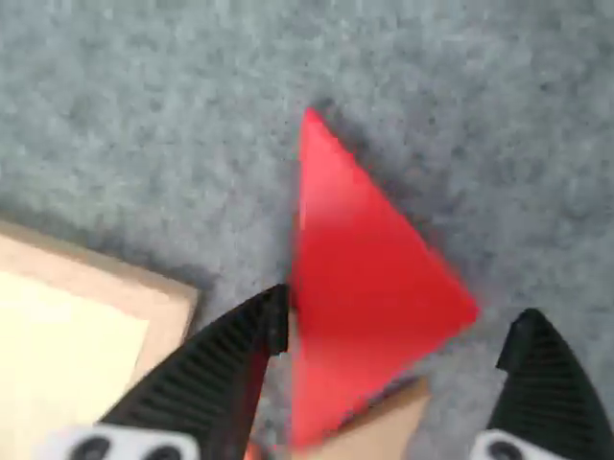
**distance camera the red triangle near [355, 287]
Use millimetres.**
approximately 113 mm

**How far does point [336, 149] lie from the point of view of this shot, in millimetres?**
approximately 106 mm

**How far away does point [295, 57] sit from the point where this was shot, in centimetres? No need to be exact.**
approximately 11 cm

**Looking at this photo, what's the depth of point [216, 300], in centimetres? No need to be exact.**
approximately 12 cm

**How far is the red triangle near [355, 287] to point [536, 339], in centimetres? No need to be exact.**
approximately 4 cm

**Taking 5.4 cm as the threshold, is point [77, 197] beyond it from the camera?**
yes

